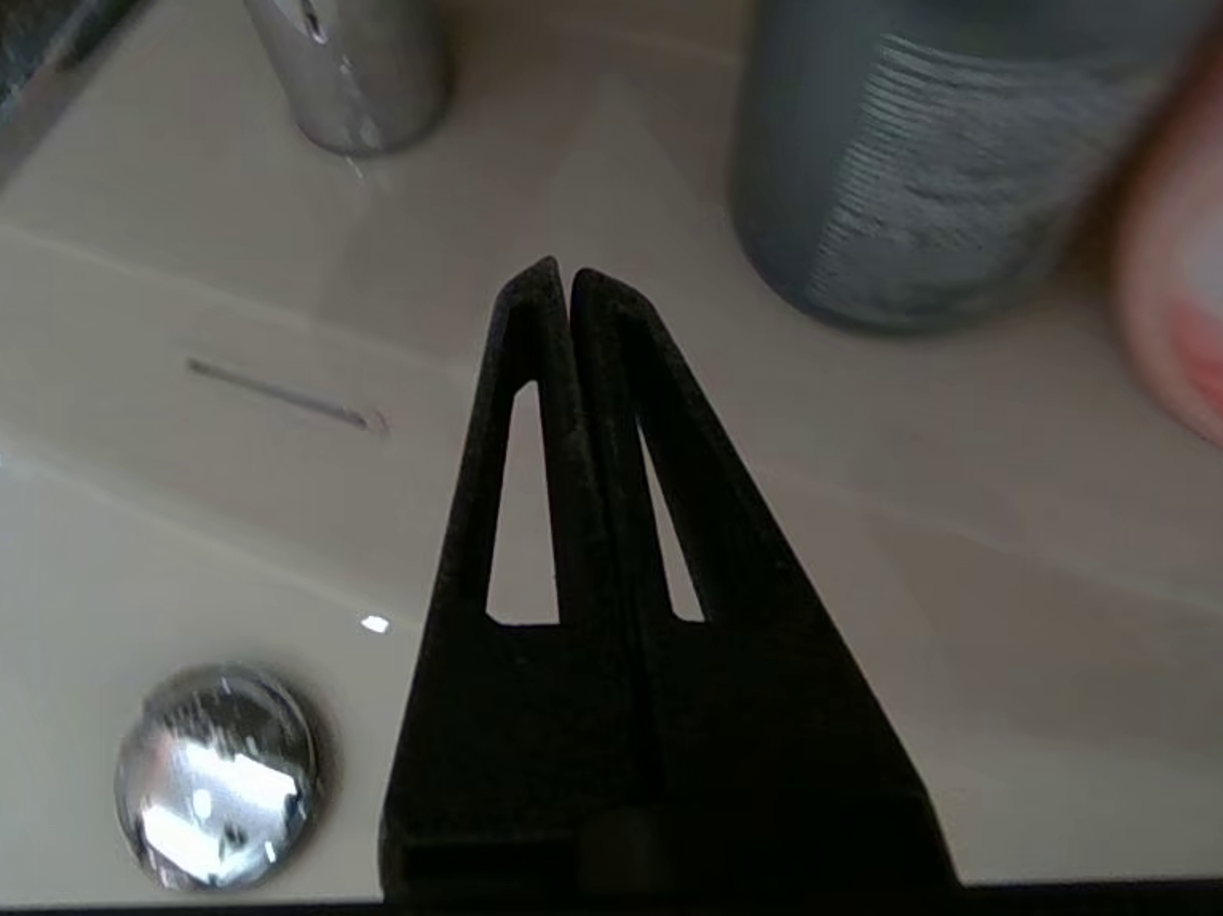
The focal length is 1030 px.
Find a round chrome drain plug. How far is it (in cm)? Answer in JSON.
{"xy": [216, 777], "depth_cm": 32.2}
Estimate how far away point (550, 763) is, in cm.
7.1
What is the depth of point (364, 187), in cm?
28.2
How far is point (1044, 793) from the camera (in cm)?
25.6
